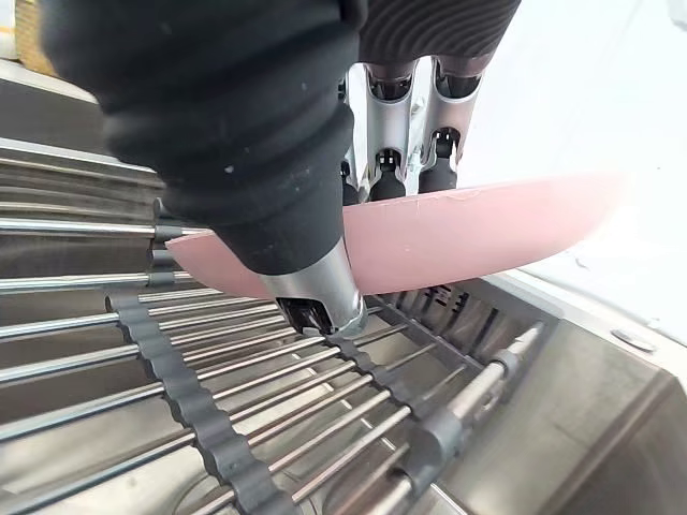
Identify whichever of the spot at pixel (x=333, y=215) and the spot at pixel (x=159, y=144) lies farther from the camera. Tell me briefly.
Probably the spot at pixel (x=333, y=215).
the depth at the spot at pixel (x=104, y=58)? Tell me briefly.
Estimated at 38 mm.
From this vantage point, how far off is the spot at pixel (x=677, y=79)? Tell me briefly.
Roughly 300 mm from the viewpoint.
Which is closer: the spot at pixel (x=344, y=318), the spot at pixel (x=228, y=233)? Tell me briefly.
The spot at pixel (x=228, y=233).
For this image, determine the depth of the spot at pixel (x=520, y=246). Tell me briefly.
96 mm.
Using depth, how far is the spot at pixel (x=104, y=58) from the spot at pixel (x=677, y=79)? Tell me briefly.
About 468 mm apart.
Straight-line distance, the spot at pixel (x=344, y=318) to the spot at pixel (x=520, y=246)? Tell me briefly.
I'd say 56 mm.
